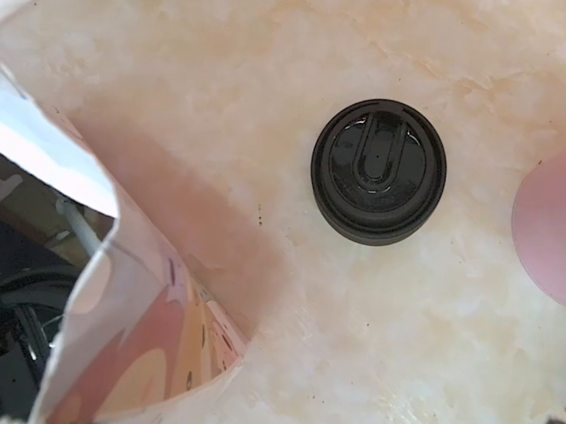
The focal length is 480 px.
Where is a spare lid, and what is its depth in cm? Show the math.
Location: (377, 170)
Opposite edges: (310, 172), (446, 172)
Apparent span = 446 - 310 = 136 px
True span ≈ 8.8 cm
Depth = focal length × true span / apparent span = 480 × 8.8 / 136 = 31.1 cm
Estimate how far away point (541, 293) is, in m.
0.33
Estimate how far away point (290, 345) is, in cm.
32.3
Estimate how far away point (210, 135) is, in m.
0.36
